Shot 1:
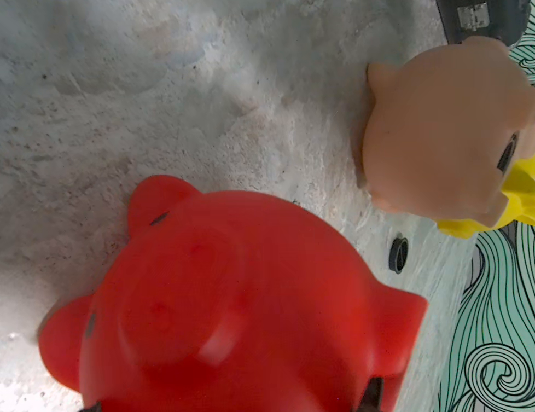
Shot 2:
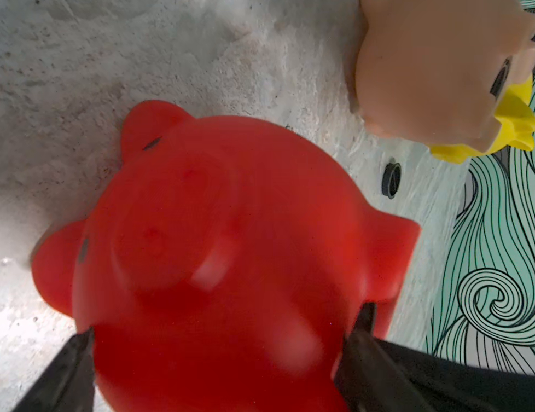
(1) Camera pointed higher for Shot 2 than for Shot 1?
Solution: No.
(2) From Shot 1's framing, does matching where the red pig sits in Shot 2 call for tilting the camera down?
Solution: Yes.
